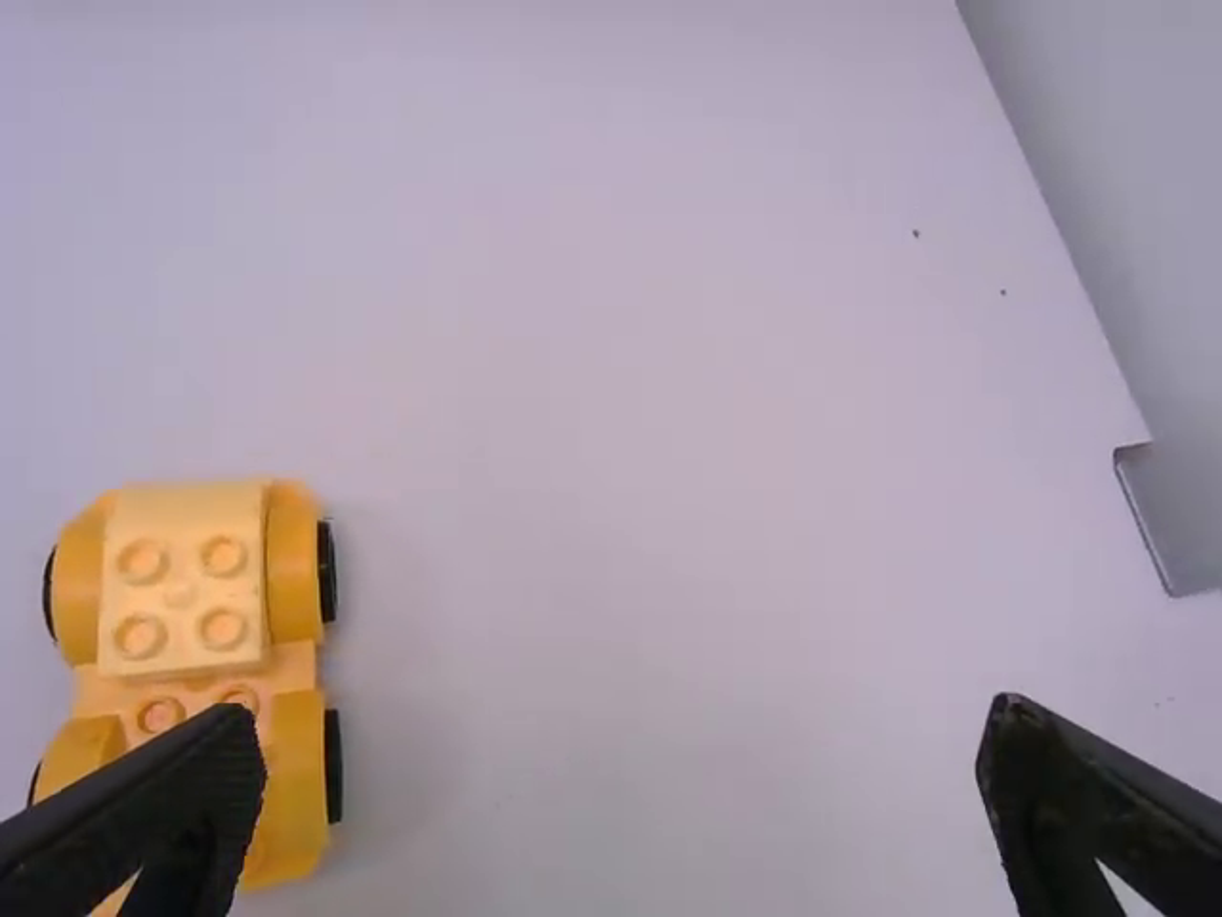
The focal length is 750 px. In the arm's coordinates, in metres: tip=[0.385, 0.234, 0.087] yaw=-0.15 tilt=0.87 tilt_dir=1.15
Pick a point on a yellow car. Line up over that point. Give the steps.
Yellow car: pixel (184, 575)
Spot straight below the gripper: (482, 755)
Error right in the image ≈ -0.073 m
Error up in the image ≈ 0.036 m
Image right, in the arm's axes = (cos(yaw), sin(yaw)) = (cos(-0.15), sin(-0.15)) = (0.989, -0.149)
Image up, in the arm's axes = (-sin(yaw), cos(yaw)) = (0.149, 0.989)
Move = error right · image right + error up · image up = -0.073 · (0.989, -0.149) + 0.036 · (0.149, 0.989) = (-0.067, 0.046) m
Target = tip + move = (0.385, 0.234) + (-0.067, 0.046) = (0.318, 0.280) m
Distance to move = √((-0.067)² + 0.046²) = 0.081 m
Lined up before the move (within 0.02 m)? 0.081 ≥ 0.02, so no
